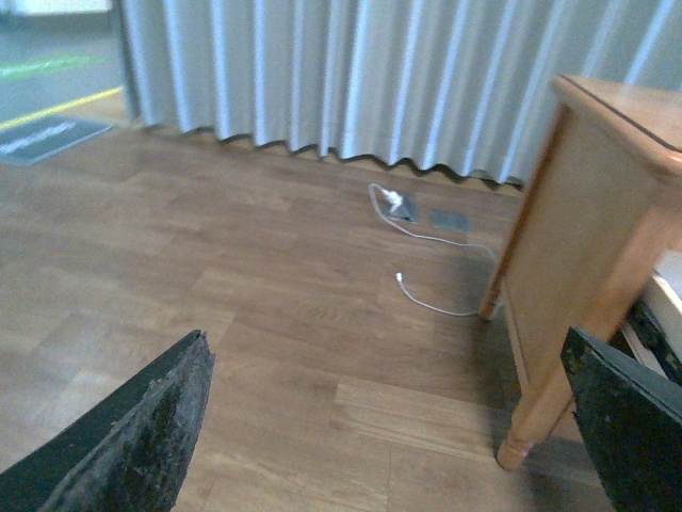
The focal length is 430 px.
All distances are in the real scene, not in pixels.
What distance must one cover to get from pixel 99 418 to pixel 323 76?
5.277ft

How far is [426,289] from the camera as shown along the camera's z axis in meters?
1.065

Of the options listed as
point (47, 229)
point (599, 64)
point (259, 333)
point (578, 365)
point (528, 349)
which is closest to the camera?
point (578, 365)

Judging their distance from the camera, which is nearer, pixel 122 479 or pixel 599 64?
pixel 122 479

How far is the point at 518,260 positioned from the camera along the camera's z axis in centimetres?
81.7

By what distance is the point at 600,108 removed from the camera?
0.501 metres

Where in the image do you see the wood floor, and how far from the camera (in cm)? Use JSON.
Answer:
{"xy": [213, 267], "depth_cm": 103.9}

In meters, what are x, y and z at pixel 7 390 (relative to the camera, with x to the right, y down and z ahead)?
(-0.555, 0.214, 0.702)

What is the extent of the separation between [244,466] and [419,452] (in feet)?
0.901

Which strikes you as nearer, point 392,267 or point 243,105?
point 392,267

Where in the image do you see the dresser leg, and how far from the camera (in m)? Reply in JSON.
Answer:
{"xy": [554, 395], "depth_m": 0.548}

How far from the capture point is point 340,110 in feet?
5.256

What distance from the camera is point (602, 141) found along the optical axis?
51.2cm

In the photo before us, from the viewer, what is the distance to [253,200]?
135.6 cm

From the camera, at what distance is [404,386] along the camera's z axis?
0.797 metres

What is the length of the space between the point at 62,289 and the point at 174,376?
1.014 metres

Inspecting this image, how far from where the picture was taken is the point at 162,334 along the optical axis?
84.2cm

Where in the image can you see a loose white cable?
(393,200)

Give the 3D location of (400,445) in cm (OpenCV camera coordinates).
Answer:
(9.6, 29.8, 69.0)

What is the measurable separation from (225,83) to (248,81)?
89 millimetres
